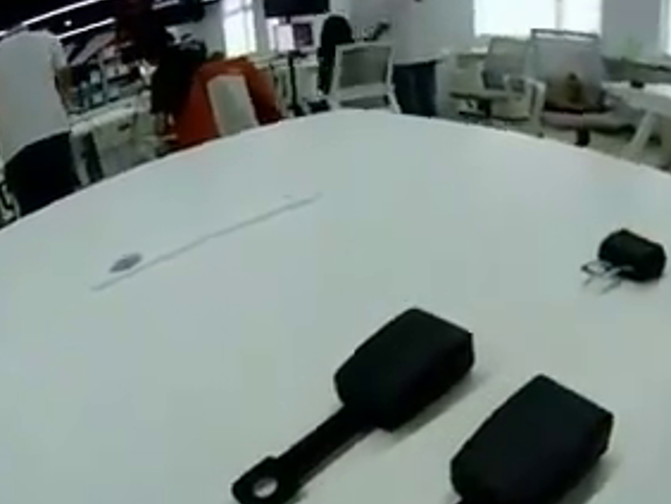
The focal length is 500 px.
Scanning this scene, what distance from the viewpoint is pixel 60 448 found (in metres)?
0.242

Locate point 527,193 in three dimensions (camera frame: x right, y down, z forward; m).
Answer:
(0.203, -0.069, 0.517)

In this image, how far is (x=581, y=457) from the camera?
18.3cm

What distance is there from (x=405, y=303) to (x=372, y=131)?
52.2cm

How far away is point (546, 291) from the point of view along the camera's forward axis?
337mm

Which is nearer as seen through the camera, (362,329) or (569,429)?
(569,429)

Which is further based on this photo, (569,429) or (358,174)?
(358,174)

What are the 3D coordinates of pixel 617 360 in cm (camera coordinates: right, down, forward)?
(16.9, 5.9, 26.3)

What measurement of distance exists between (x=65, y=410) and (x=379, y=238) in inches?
11.04

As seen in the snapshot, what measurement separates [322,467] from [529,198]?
1.269 ft

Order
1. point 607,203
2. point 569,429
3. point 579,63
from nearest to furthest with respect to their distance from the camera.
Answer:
point 569,429, point 607,203, point 579,63

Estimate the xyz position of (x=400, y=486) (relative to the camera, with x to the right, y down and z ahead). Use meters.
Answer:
(0.028, 0.103, 0.203)

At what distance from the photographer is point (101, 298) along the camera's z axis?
1.283 feet

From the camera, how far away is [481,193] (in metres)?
0.519

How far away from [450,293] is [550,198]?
0.236m

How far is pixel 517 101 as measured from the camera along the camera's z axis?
324.6 cm

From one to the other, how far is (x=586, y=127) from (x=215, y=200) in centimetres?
247.5

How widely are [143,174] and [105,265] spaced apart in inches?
12.90

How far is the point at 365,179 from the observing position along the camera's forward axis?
57.8 cm

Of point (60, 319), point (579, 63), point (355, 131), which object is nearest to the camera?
point (60, 319)

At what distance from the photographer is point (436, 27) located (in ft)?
15.883

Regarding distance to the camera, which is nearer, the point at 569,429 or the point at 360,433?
the point at 569,429

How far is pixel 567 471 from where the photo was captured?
0.588 feet
